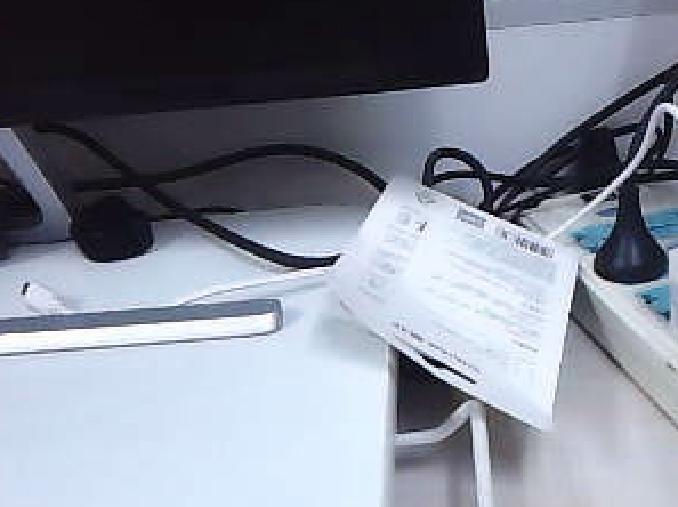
Which would the camera see as farther away: the spot at pixel (644,316) or the spot at pixel (555,135)? -> the spot at pixel (555,135)
Find the depth of the spot at pixel (115,361). Measure in centimeters. -> 44.2 centimetres
Compute the depth of the spot at pixel (174,359) in camera coordinates. Measure in centimeters. -> 43.4 centimetres
